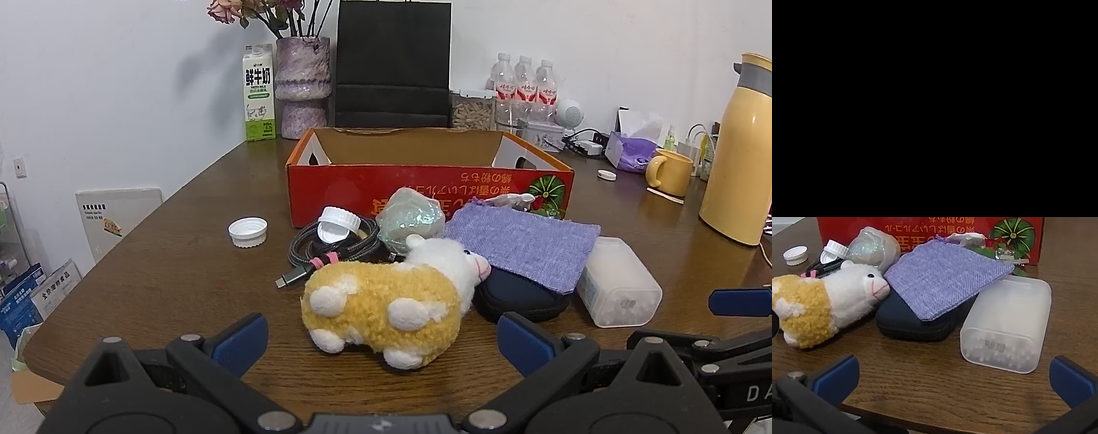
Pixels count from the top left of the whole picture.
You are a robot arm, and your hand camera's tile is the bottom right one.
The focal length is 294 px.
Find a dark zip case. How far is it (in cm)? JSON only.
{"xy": [915, 323], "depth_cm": 24.9}
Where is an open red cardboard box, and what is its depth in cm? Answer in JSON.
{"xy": [931, 219], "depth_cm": 36.8}
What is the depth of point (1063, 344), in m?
0.251
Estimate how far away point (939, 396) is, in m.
0.208
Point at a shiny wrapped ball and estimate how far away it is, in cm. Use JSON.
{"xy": [874, 250], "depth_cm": 32.0}
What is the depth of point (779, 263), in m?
0.426
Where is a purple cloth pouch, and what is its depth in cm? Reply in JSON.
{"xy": [947, 272], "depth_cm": 28.0}
